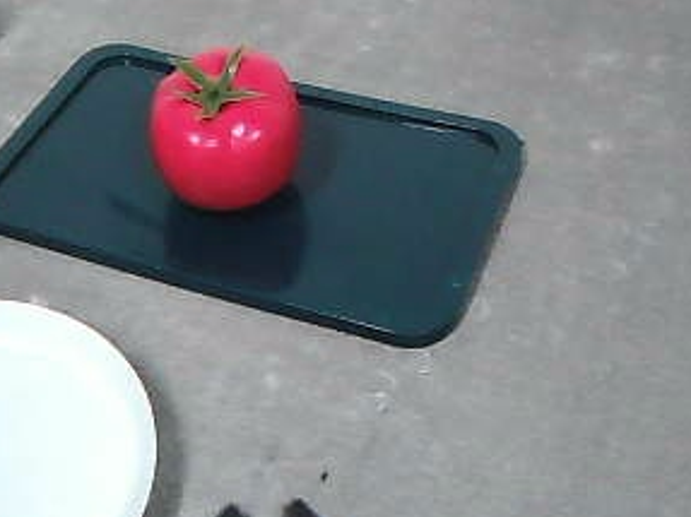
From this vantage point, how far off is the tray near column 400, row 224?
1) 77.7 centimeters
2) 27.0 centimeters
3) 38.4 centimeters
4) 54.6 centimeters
4)
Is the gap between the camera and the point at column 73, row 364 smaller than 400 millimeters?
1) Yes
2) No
2)
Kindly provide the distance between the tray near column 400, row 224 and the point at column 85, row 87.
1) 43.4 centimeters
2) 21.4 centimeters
2)
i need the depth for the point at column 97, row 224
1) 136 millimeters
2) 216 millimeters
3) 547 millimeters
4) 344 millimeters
3)
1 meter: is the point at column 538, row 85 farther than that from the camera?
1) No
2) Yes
1)
